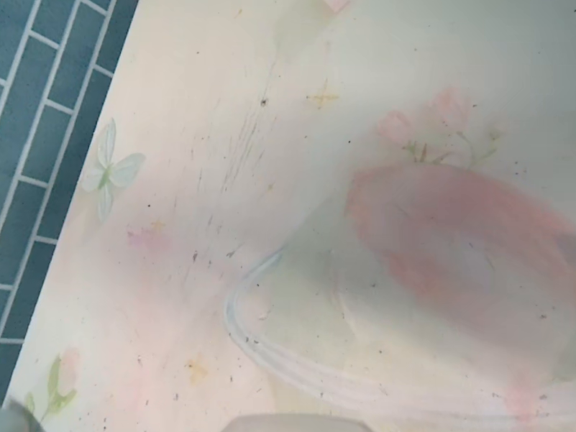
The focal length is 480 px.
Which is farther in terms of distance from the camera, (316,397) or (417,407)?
(316,397)

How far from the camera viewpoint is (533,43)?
27.3 cm

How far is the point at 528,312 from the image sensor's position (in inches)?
9.74

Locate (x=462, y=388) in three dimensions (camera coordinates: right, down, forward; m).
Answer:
(0.092, 0.084, 0.260)

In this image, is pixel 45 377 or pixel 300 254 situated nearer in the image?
pixel 300 254

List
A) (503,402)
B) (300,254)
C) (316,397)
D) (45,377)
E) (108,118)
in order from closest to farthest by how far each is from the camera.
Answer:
(503,402) < (316,397) < (300,254) < (45,377) < (108,118)

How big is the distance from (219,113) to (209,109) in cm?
1.7

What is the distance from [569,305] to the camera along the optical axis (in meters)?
0.237

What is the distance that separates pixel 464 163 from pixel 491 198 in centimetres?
2.6

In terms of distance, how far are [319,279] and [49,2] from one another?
473 millimetres

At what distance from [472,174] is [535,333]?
0.284 feet

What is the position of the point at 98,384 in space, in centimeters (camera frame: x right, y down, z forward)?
(-17.8, 14.8, 46.5)

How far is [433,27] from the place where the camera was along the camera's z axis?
1.041ft

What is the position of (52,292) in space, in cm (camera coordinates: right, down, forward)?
(-26.8, 8.2, 55.9)

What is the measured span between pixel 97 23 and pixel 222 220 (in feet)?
1.193

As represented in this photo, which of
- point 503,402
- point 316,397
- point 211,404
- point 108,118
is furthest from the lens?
point 108,118

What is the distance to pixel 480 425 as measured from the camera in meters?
0.251

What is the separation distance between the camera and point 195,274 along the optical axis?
16.18 inches

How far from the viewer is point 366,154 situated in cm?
32.9

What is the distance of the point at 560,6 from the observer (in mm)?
268

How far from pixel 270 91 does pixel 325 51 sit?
2.26 inches

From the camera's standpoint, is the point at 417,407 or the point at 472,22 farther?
the point at 472,22

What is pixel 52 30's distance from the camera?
0.574 meters
